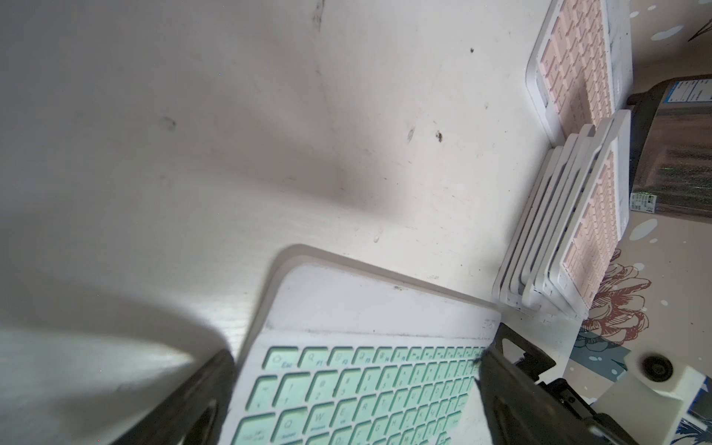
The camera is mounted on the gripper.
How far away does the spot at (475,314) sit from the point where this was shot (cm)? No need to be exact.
Approx. 21cm
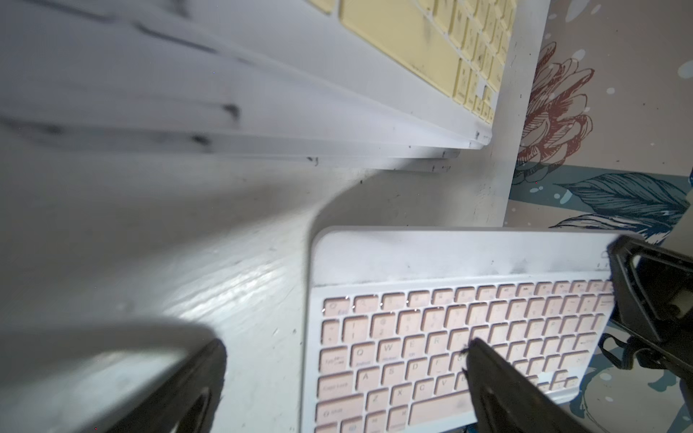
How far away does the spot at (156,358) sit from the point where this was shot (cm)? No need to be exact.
Approx. 8cm
